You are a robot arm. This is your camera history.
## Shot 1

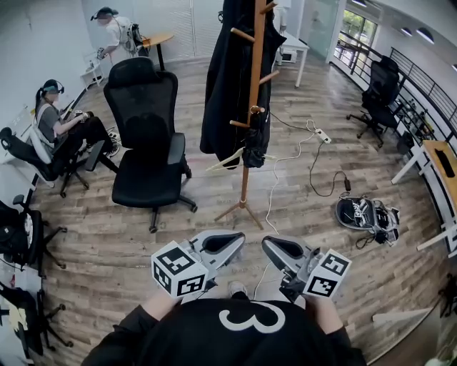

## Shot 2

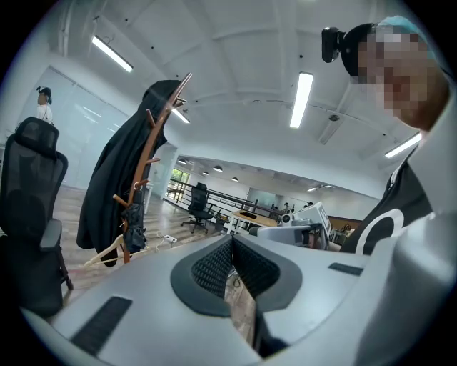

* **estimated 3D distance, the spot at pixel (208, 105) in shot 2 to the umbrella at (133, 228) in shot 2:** 3.9 meters
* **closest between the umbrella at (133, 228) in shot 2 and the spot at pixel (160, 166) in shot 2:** the umbrella at (133, 228) in shot 2
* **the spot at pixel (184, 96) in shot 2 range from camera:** 2.8 meters
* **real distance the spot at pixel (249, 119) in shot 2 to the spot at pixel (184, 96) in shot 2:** 2.3 meters
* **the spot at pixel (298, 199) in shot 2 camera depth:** 3.9 meters
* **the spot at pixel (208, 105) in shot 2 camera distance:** 3.1 meters
